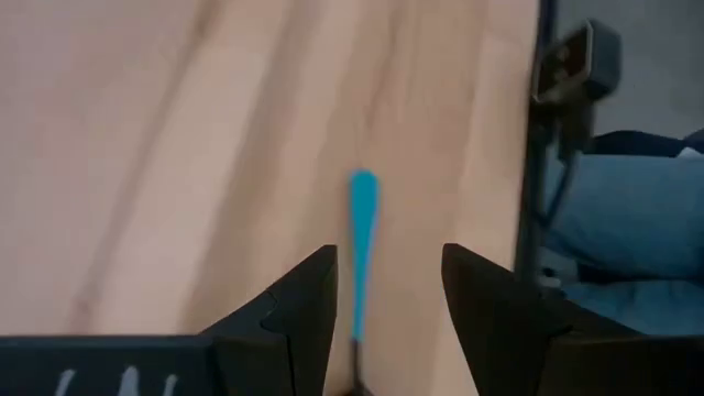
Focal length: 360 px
Depth-wise, pixel (x=407, y=175) or pixel (x=171, y=196): which comes first?

pixel (x=171, y=196)

Tell me how far into the scene pixel (x=538, y=352) sits, measured from the camera. Use mm. A rough figure will do. Number only.

60

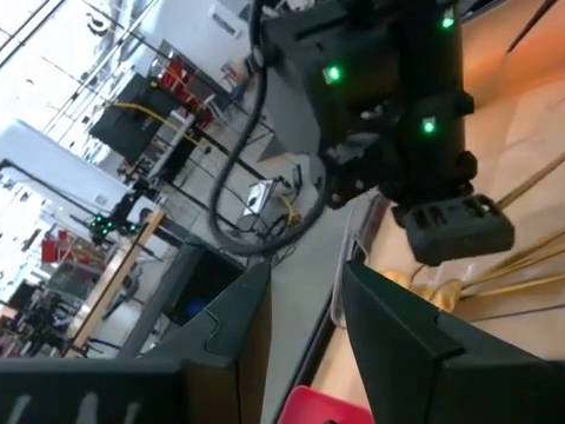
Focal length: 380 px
Depth-wise, pixel (x=516, y=131) or pixel (x=31, y=123): which comes first?

pixel (x=516, y=131)

Tell me how far into the scene pixel (x=105, y=300) sits, measured from the camera. Use mm. A rough figure will do. Number only.

2287

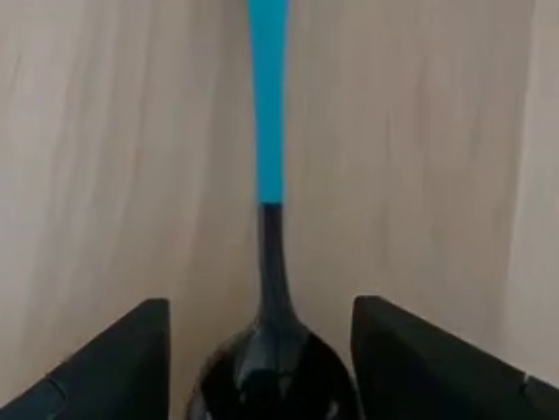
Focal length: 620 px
Depth-wise, pixel (x=54, y=259) or pixel (x=529, y=77): which comes first?

pixel (x=54, y=259)

Tell me how far into the scene pixel (x=240, y=348) sits, measured from the camera. Use mm. A rough figure will do. Number only.

108

